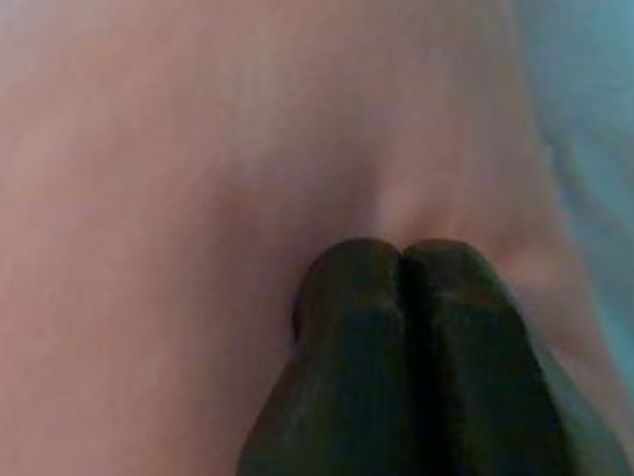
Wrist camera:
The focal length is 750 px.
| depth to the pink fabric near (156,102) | 101 mm |
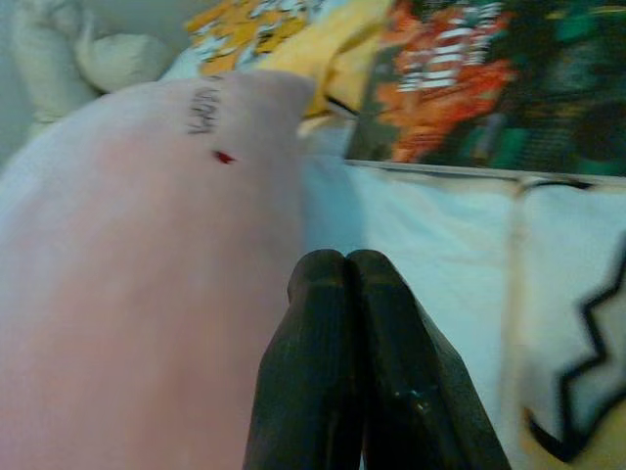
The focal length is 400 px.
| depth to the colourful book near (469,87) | 246 mm |
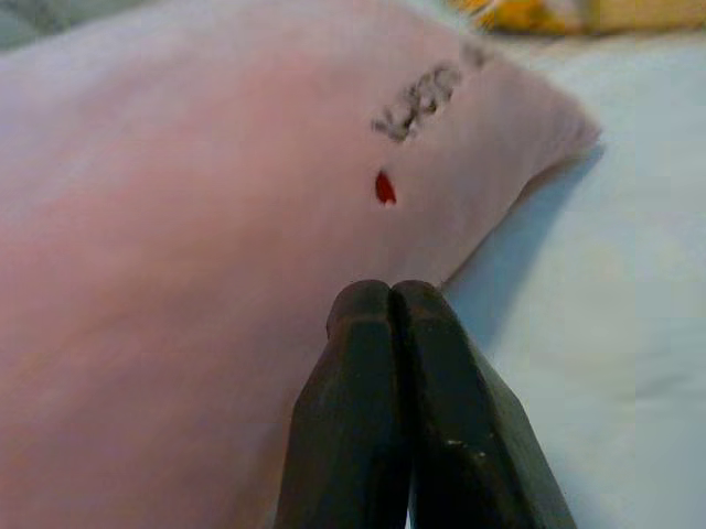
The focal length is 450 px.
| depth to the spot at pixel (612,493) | 164 mm |
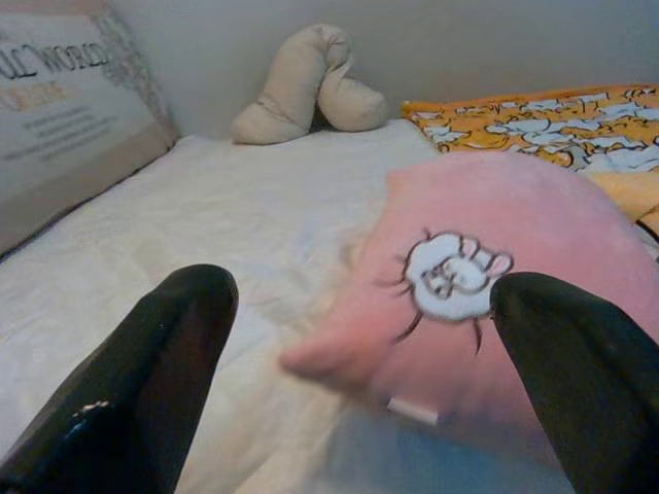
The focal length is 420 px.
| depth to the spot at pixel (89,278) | 598 mm |
